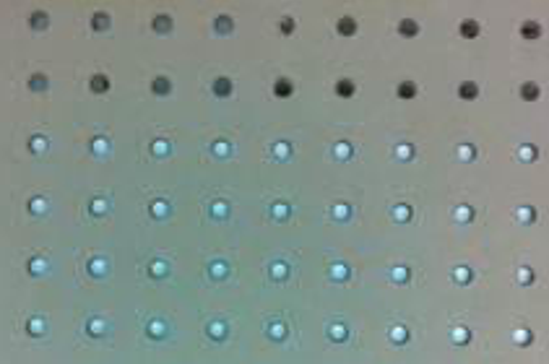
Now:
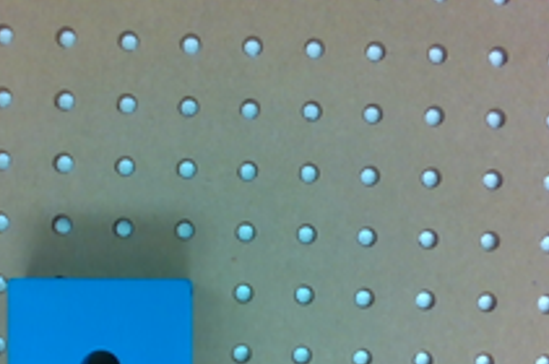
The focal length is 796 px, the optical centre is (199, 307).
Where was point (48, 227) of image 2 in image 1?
out of view
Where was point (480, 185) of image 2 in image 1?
out of view
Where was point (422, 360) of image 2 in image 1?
out of view
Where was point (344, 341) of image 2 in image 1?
out of view
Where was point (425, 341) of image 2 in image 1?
out of view
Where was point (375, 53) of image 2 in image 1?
out of view
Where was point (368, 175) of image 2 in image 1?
out of view
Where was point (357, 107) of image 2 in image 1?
out of view
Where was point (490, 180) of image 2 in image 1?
out of view
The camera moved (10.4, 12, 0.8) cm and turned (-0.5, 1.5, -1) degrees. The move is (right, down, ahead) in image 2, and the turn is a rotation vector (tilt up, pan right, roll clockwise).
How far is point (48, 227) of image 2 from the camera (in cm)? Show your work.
Same point in image 1: out of view, so can't triangulate
Estimated depth ≈ 33.0 cm
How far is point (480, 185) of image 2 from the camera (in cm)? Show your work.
Same point in image 1: out of view, so can't triangulate
Estimated depth ≈ 33.4 cm
